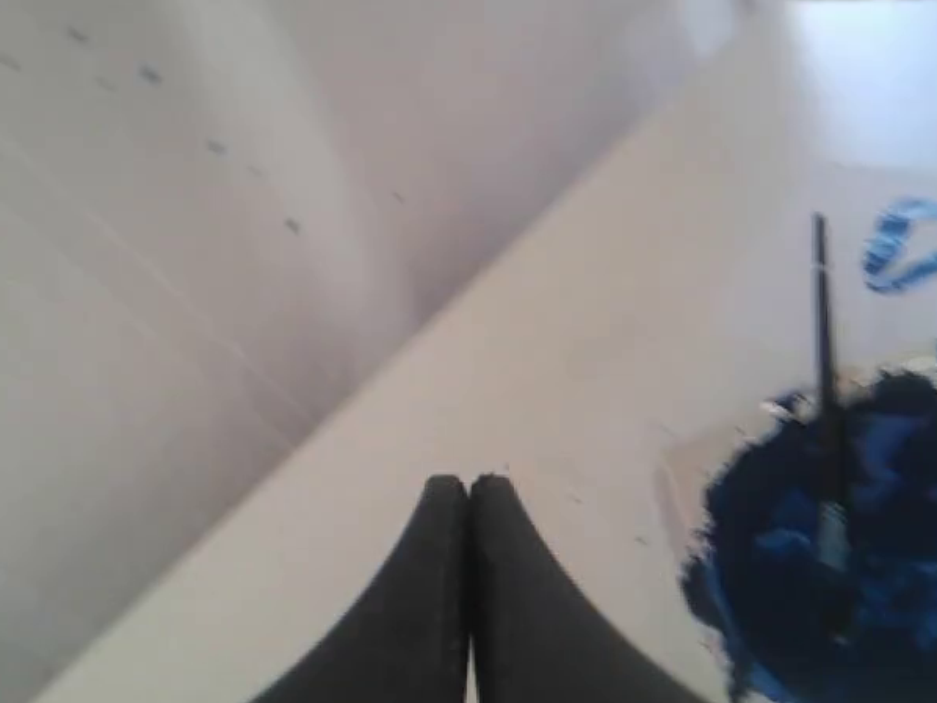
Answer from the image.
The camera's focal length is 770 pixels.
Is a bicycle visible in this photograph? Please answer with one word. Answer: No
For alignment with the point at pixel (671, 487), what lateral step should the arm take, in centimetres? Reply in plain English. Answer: Something like 14.4 cm to the right.
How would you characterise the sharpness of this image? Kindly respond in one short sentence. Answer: The image is noticeably blurry and lacks fine detail.
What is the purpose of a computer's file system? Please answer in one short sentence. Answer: A file system organises how data is stored and retrieved on a storage device.
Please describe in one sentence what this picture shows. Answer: The picture shows a blurry view of a pale surface beside a whitish, dark-spotted area, with dark gripper fingers at the bottom edge and a dark blue mass with a thin dark stick-like object at the right.
